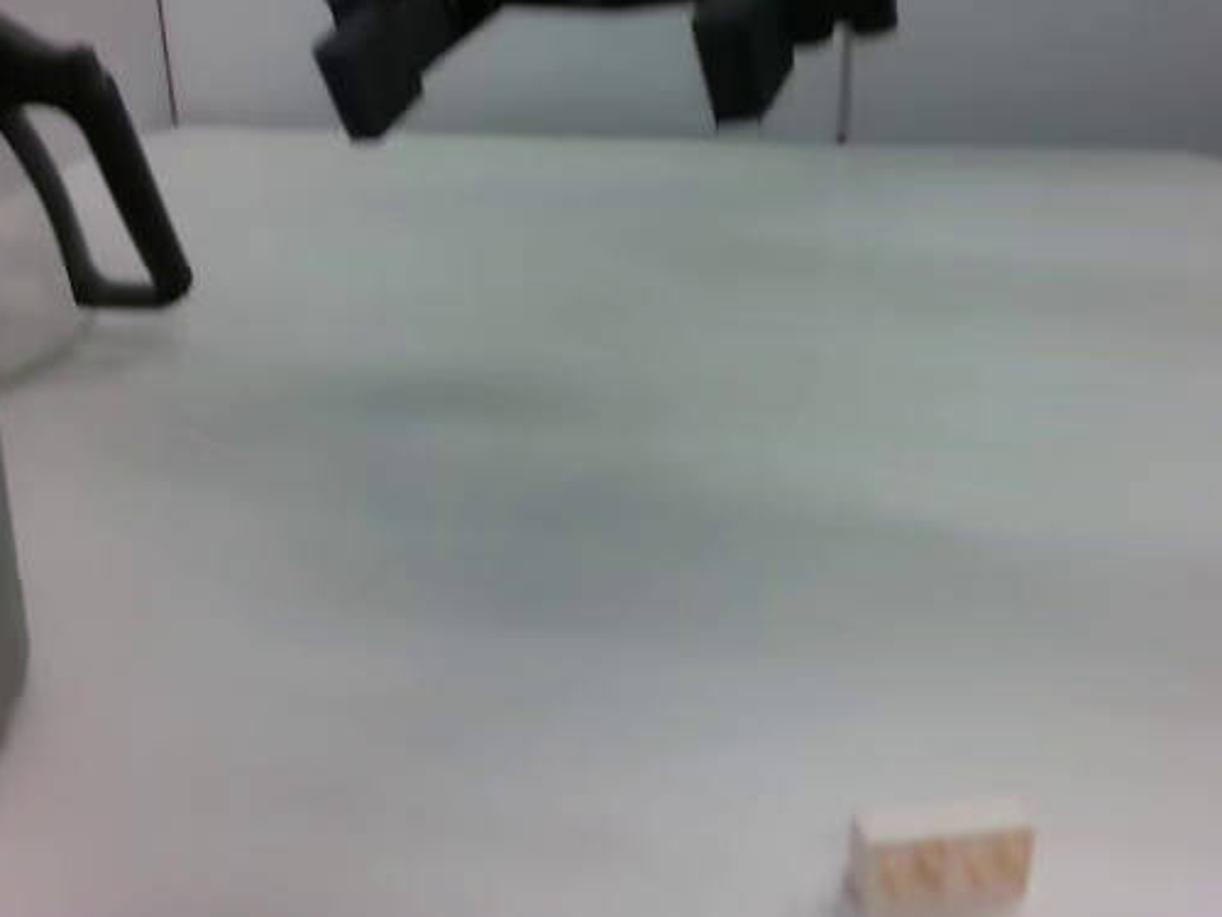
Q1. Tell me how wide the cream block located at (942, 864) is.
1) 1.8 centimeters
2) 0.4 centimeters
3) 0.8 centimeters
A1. 1

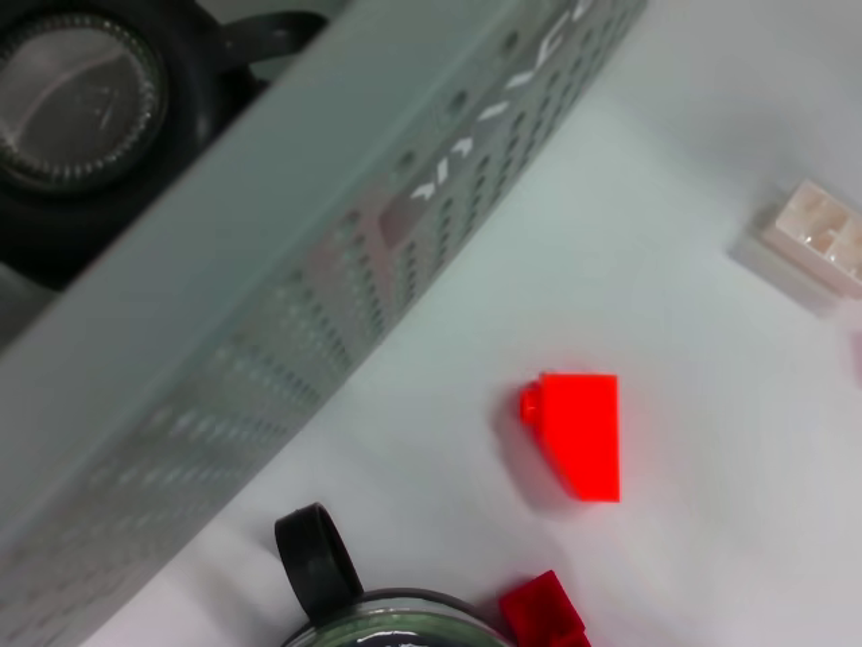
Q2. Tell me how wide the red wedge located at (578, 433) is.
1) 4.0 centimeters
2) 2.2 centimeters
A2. 2

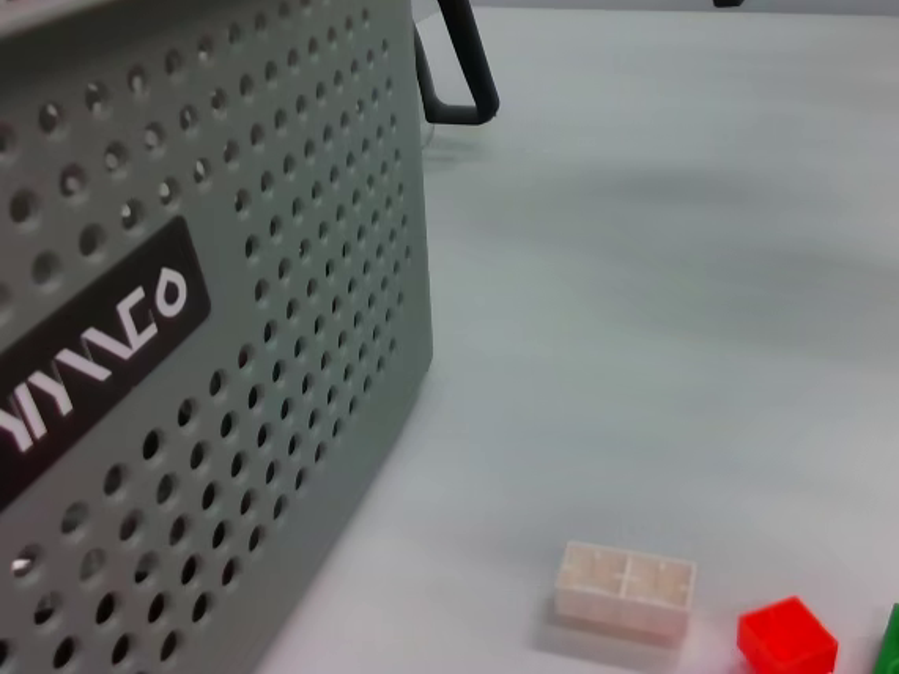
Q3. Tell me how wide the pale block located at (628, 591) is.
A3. 1.9 centimeters

